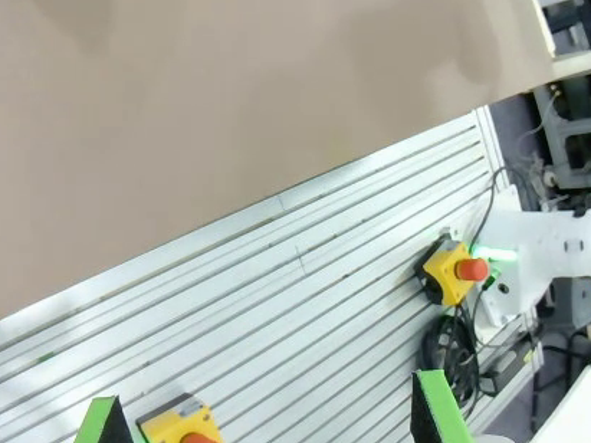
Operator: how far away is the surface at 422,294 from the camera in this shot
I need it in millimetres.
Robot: 837 millimeters
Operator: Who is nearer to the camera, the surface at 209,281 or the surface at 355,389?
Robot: The surface at 209,281
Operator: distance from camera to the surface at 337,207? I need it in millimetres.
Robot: 737 millimeters
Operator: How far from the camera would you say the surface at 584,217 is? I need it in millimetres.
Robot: 757 millimeters
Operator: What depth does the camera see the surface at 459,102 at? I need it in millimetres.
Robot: 696 millimeters
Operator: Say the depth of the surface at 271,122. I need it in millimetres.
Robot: 513 millimeters
